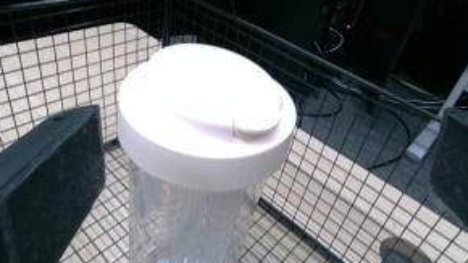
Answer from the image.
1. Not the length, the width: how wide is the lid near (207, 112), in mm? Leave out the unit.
76
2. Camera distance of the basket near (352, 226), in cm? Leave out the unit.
33.7
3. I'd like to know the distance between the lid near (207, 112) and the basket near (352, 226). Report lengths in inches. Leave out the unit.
10.3
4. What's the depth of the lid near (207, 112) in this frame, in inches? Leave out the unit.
5.6
